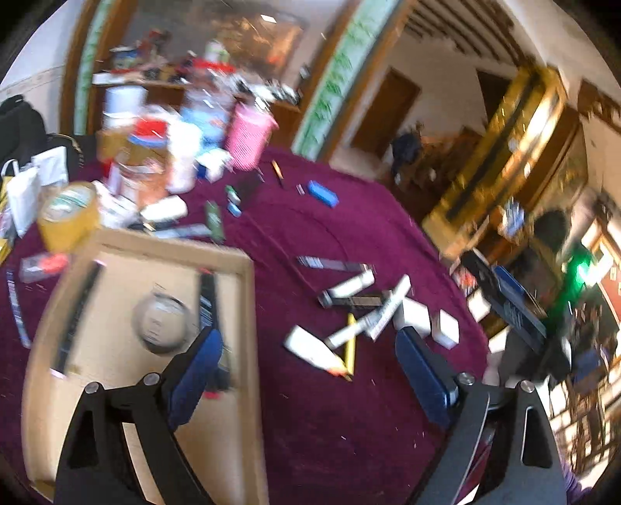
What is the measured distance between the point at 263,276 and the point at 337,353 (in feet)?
0.454

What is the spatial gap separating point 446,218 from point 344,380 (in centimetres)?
235.4

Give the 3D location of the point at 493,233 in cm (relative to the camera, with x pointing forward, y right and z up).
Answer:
(214.3, 212.5, 31.6)

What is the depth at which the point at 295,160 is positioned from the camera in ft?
2.199

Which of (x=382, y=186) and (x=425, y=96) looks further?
(x=425, y=96)

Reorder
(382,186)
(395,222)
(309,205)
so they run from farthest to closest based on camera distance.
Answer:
(382,186)
(395,222)
(309,205)

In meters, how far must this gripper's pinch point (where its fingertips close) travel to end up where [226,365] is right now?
0.120

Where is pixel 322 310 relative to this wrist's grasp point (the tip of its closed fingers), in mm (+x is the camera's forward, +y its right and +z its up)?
(184, 18, -32)

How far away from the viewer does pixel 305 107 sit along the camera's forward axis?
1.070m

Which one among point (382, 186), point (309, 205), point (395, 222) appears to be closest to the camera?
point (309, 205)

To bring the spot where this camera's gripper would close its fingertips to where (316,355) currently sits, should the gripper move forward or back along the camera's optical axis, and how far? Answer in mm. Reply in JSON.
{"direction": "forward", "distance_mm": 107}

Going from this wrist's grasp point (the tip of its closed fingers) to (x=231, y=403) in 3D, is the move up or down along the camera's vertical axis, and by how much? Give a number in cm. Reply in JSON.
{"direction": "down", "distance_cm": 9.5}

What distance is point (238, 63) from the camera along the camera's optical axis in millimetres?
1006

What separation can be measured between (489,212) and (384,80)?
3.532m

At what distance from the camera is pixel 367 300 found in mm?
345

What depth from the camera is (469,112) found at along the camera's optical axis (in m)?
3.572

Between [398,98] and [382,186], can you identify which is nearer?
[382,186]

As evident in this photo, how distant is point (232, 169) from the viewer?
488 mm

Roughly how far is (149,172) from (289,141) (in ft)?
3.596

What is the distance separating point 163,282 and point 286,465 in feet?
0.763

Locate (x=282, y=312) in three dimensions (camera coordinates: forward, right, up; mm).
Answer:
(288, -33, -64)

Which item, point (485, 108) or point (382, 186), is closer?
point (382, 186)

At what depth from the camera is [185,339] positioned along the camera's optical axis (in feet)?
0.671

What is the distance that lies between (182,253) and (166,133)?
6.72 inches

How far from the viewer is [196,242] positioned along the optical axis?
0.304m

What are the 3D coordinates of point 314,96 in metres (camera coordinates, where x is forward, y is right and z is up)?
(1.042, 0.027, 0.863)

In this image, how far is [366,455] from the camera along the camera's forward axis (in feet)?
0.611
